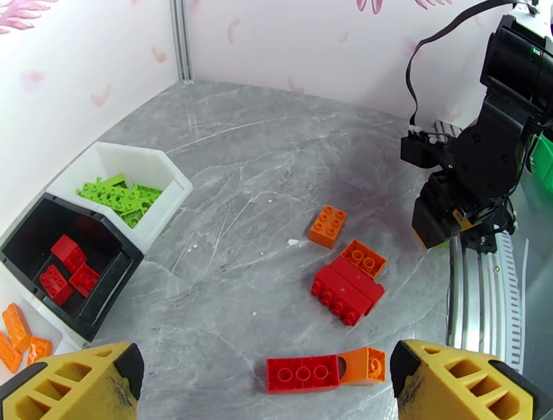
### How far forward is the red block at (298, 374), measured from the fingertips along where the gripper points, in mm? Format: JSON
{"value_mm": 82}

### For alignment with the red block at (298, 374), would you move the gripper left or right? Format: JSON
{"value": "right"}

